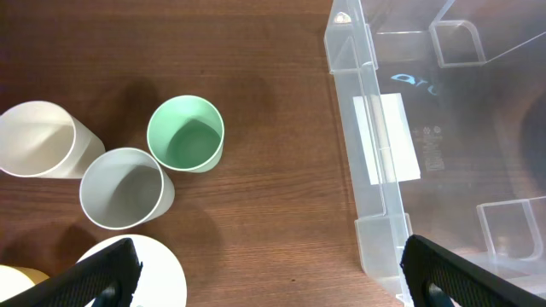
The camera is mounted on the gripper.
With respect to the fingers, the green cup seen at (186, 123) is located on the left.
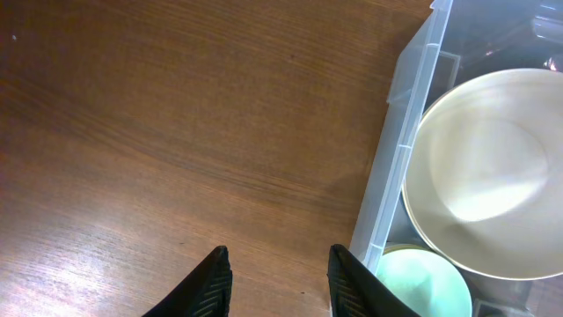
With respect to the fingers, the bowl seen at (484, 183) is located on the right.
